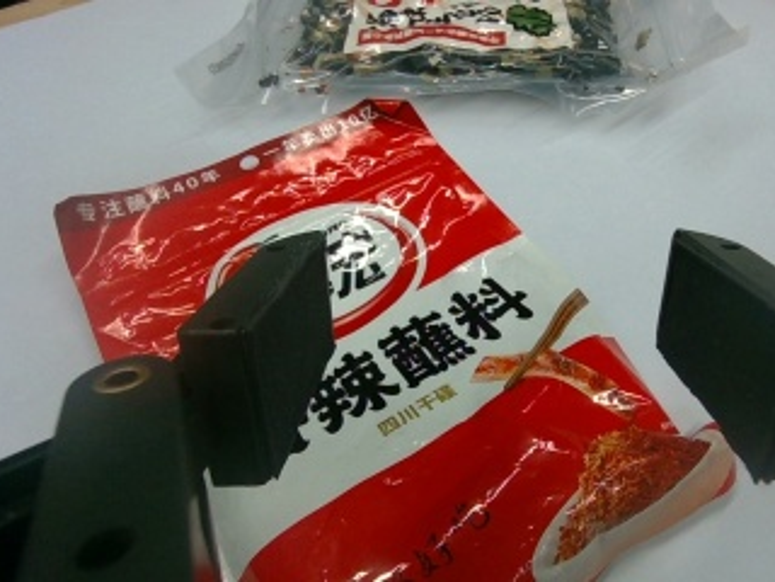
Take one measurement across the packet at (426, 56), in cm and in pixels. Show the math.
Actual span: about 26.2 cm
Edge pixels: (194, 56), (715, 56)
Span in pixels = 715 - 194 = 521 px
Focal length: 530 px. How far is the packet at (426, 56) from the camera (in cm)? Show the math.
Distance from the camera = focal length * actual span / span in pixels = 530 * 26.2 / 521 = 26.7 cm
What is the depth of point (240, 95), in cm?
25.8
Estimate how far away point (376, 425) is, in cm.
16.0
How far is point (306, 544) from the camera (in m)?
0.135
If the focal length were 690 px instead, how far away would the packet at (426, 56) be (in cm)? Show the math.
Distance from the camera = focal length * actual span / span in pixels = 690 * 26.2 / 521 = 34.7 cm
